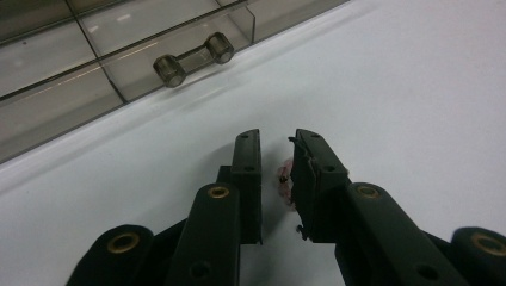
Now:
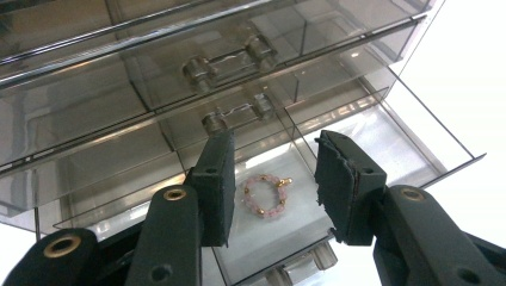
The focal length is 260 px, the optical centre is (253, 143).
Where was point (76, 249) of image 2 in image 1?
on the gripper
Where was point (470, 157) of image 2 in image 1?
out of view
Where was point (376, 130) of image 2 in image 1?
out of view
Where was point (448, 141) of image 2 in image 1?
out of view
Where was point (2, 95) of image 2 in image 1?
out of view
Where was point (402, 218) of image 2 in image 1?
on the gripper
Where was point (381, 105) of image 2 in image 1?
out of view
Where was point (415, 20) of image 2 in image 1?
out of view
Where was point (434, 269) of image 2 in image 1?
on the gripper
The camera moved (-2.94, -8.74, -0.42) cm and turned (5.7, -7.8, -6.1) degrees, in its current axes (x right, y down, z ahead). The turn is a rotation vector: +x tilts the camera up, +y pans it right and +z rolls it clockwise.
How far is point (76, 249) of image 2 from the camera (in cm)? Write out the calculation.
Same point in image 1: it moves with the camera, so can't triangulate
Depth ≈ 5.6 cm
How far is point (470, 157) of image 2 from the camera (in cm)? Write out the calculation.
Same point in image 1: out of view, so can't triangulate
Depth ≈ 16.9 cm
